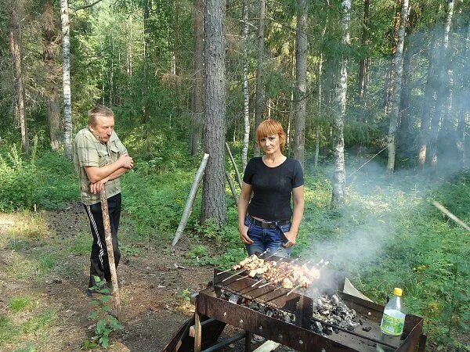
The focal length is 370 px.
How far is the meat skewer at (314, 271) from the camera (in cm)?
298.2
